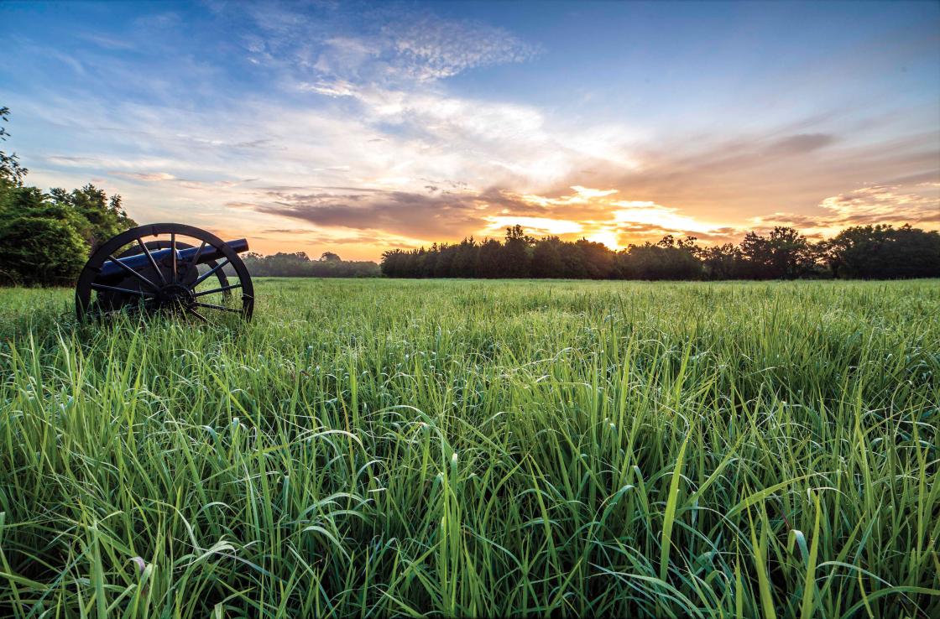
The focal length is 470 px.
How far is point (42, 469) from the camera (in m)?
1.729
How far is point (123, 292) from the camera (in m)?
3.775
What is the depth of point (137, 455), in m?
1.773
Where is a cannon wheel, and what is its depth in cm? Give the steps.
Pixel: (165, 276)
Opposite edges: (79, 276), (250, 280)
Span in pixels = √((250 - 79)² + (280 - 276)²) = 171 px
Physical span ≈ 142.3 cm
Depth = focal length · physical span / span in pixels = 470 · 142.3 / 171 = 391.1 cm
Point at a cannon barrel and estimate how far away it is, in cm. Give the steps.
Pixel: (164, 259)
Opposite edges: (99, 273), (248, 244)
Span in pixels = √((248 - 99)² + (273 - 244)²) = 152 px
Physical span ≈ 129.5 cm
Depth = focal length · physical span / span in pixels = 470 · 129.5 / 152 = 400.4 cm
